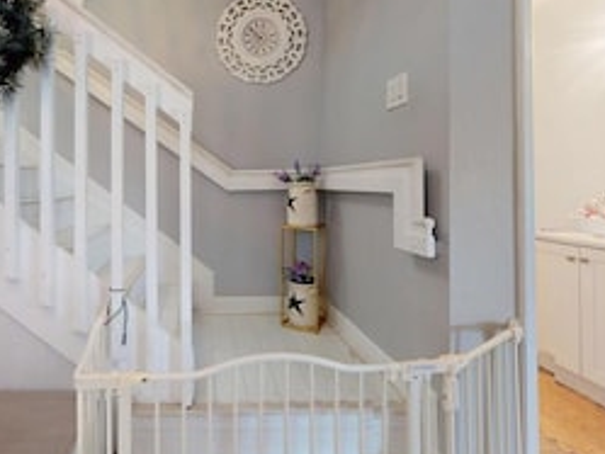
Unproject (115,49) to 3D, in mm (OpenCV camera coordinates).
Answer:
(-649, -610, 1906)

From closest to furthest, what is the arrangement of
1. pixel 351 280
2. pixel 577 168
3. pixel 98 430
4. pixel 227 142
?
pixel 98 430
pixel 351 280
pixel 227 142
pixel 577 168

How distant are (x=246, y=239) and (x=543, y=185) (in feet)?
6.92

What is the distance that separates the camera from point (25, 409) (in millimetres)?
1789

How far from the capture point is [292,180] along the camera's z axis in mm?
3208

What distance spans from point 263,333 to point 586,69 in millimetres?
2749

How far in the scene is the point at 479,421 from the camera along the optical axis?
1929 mm

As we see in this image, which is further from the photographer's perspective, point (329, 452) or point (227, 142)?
point (227, 142)

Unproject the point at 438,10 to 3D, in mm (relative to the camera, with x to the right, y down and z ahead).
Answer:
(413, -696, 1935)

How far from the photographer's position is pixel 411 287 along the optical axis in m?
2.24

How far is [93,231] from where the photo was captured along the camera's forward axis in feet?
8.76

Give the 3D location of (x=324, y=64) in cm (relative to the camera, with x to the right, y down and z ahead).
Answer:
(10, -97, 350)

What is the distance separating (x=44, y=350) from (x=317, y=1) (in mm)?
2531

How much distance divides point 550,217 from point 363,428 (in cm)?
284

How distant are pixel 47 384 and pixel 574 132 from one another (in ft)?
11.8

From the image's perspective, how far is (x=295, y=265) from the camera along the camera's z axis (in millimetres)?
3206

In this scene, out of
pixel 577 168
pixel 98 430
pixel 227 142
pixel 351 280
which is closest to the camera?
pixel 98 430

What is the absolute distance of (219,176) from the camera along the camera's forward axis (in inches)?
134

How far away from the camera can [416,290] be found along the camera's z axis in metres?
2.20

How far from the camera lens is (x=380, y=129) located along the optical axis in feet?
8.34

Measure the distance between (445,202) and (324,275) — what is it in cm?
147

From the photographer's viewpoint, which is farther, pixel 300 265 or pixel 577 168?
pixel 577 168

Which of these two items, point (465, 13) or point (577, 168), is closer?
point (465, 13)
